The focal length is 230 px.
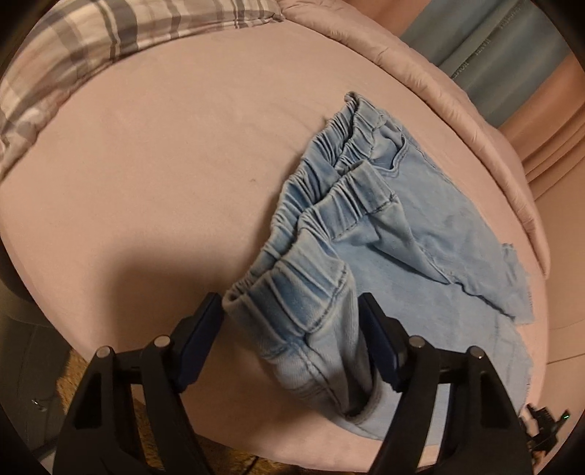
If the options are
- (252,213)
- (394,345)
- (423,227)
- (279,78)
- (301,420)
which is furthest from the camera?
(279,78)

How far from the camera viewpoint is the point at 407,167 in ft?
0.728

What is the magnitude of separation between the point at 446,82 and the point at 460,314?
3.670 feet

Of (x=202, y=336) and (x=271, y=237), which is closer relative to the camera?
(x=202, y=336)

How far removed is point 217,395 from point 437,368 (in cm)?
9.7

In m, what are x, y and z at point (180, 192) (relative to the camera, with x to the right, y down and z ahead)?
(-0.068, -0.029, 0.121)

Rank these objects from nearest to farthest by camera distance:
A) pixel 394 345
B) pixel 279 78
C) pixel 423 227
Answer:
pixel 394 345
pixel 423 227
pixel 279 78

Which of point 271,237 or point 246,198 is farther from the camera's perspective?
point 246,198

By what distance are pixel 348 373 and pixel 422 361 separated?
4.3 cm

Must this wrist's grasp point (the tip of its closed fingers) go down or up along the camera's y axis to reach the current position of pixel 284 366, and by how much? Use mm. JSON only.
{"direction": "down", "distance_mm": 19}

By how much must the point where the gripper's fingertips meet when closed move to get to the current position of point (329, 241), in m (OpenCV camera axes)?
(0.021, -0.034, -0.004)

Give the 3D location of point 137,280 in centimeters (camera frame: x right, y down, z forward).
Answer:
(-8.0, 2.1, 9.3)

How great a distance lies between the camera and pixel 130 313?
0.085 meters

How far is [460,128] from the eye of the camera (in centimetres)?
44.8

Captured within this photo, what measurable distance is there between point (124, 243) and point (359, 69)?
1.624 feet

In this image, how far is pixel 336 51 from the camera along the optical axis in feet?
1.230

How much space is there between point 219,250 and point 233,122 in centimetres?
10.9

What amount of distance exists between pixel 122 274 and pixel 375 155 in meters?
0.215

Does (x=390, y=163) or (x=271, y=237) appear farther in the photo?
(x=390, y=163)

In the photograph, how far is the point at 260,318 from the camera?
0.085m

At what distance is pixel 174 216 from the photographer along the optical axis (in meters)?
0.114

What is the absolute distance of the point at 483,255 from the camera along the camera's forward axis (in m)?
0.224

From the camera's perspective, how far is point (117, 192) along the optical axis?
10.5 centimetres

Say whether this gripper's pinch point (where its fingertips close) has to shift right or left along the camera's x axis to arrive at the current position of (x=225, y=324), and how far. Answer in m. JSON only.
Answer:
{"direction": "left", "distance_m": 0.034}

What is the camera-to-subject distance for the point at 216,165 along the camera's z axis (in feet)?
0.451

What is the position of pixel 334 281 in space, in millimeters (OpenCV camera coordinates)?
(18, 18, 97)

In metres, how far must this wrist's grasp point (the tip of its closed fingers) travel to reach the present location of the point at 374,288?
0.055
